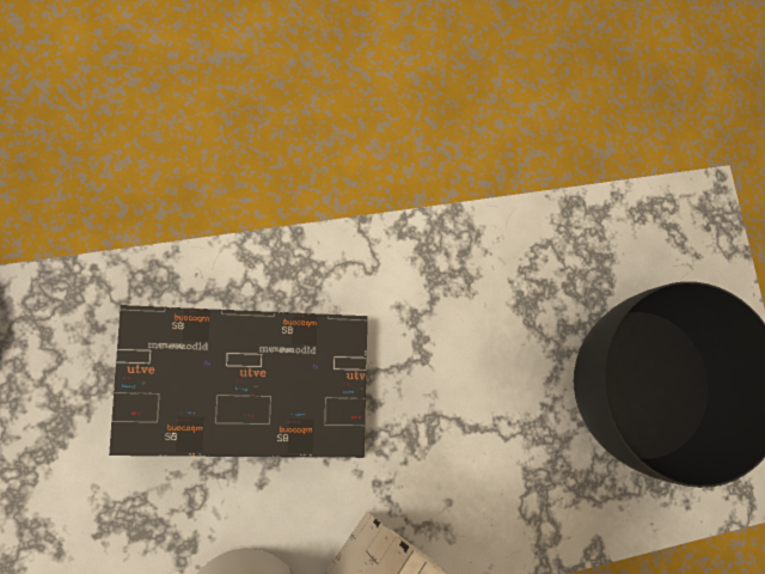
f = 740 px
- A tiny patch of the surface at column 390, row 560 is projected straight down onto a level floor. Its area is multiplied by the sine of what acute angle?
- 0 degrees
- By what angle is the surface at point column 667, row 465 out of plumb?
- 18 degrees
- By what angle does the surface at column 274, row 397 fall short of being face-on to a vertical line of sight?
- 0 degrees
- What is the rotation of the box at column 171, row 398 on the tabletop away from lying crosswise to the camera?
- 1 degree
